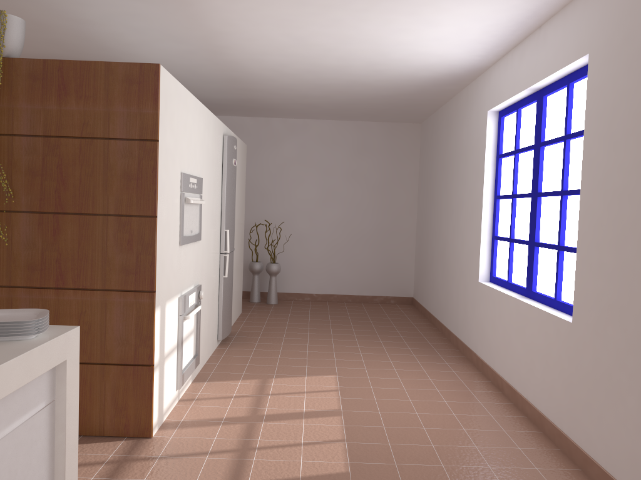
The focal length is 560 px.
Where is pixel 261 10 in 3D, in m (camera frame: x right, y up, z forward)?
(-0.37, 1.43, 3.46)

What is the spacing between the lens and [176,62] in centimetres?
480

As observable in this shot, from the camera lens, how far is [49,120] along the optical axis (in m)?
2.90

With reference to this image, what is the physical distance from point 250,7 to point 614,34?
204 centimetres

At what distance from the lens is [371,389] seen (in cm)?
397

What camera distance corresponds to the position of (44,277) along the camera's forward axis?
116 inches

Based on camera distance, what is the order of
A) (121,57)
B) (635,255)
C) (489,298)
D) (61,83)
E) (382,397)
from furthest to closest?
(121,57), (489,298), (382,397), (61,83), (635,255)

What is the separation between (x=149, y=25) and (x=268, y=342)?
2902 mm

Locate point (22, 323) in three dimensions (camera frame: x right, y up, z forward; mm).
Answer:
(-990, -278, 1846)

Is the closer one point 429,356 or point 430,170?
point 429,356

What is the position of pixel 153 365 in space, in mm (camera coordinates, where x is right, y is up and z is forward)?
(-900, -680, 2994)

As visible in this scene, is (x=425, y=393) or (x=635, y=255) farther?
(x=425, y=393)

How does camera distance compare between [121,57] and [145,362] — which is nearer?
[145,362]

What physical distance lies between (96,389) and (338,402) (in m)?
1.52

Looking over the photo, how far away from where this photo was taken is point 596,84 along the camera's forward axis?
2.82m

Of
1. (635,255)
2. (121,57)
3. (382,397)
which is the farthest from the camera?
(121,57)

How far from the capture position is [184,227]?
3555mm

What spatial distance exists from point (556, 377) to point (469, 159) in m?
2.48

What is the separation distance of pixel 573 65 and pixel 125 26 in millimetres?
2933

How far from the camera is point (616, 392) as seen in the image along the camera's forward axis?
2.54 m

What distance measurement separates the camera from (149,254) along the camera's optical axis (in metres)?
2.94

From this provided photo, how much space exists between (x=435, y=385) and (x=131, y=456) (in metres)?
2.23

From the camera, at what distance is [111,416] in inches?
118
